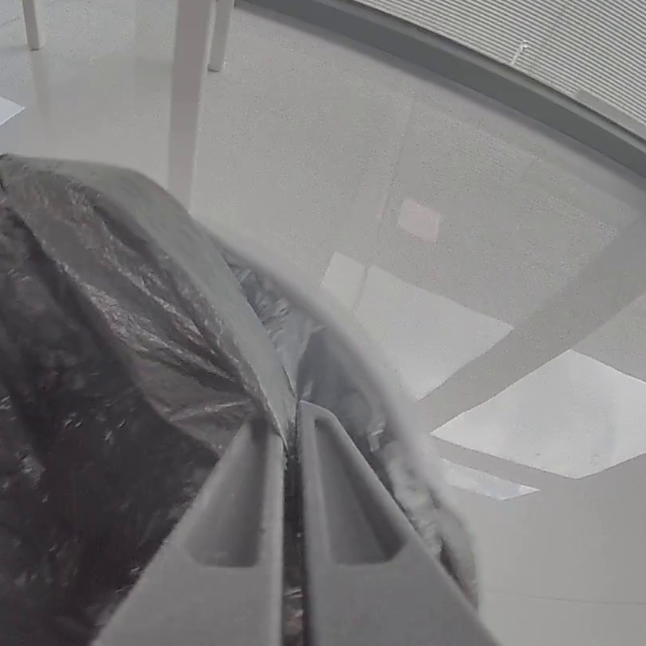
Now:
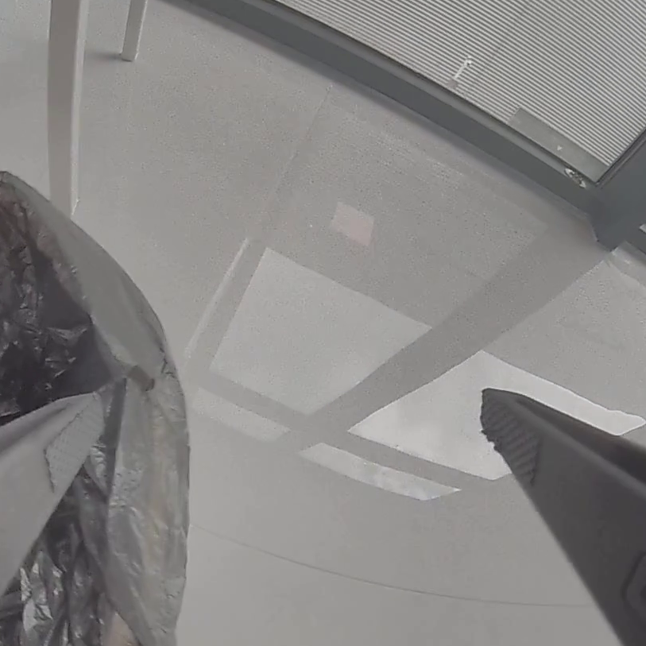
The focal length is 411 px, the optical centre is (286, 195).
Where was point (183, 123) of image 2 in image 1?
[284, 132]
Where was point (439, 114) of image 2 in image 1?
[528, 105]
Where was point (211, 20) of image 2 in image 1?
[288, 24]
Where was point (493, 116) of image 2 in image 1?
[581, 103]
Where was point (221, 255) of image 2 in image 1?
[346, 268]
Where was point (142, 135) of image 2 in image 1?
[245, 147]
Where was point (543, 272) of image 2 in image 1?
out of view
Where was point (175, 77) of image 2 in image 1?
[265, 85]
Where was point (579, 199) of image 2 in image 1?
out of view
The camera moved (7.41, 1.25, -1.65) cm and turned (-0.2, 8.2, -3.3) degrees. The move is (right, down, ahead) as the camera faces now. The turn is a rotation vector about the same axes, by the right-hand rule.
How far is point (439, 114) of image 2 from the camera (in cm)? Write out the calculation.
In image 1: (528, 105)
Lens distortion: too large to triangulate
Estimated depth ~ 91.6 cm
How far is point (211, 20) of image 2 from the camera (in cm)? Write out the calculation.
In image 1: (288, 24)
Lens distortion: too large to triangulate
Estimated depth ~ 91.8 cm
